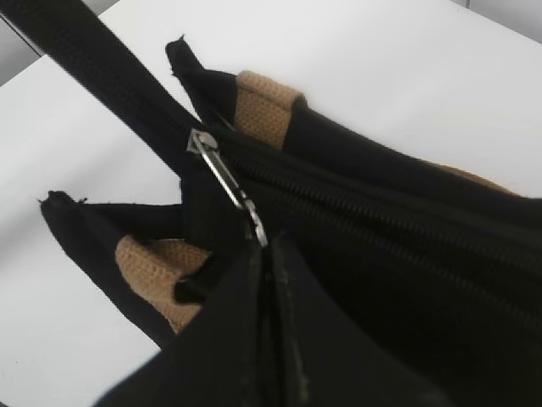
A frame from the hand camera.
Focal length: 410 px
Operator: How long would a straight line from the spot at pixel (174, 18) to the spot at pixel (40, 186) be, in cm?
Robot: 26
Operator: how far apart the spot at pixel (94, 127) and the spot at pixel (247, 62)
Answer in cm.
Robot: 19
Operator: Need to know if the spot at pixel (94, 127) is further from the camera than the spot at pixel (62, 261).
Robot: yes
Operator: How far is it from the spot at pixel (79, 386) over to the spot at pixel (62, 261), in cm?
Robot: 12
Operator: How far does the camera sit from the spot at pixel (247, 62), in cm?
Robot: 45
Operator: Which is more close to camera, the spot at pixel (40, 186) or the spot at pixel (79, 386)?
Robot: spot at pixel (79, 386)
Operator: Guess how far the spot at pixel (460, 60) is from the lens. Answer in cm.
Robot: 37
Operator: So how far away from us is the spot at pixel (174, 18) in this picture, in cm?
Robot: 52
